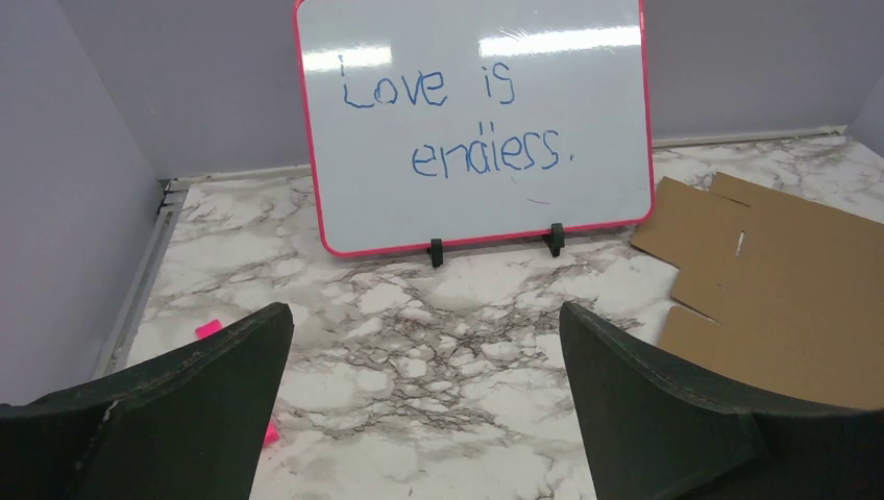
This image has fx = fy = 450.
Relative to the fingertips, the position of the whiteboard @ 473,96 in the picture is higher.
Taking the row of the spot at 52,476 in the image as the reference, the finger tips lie above it.
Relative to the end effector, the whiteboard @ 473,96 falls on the right.
